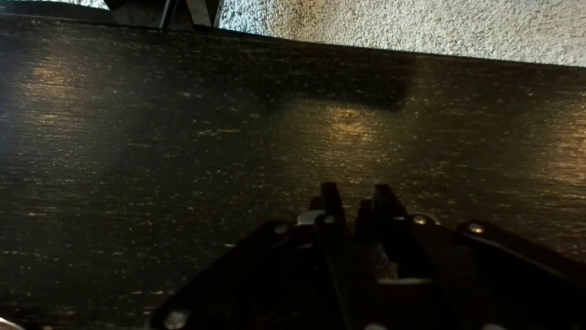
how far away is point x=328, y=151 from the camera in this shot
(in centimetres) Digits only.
18.4

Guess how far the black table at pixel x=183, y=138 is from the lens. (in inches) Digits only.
7.1

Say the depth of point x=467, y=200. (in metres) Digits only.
0.183

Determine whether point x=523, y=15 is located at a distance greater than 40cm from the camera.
yes

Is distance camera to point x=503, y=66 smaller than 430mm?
yes

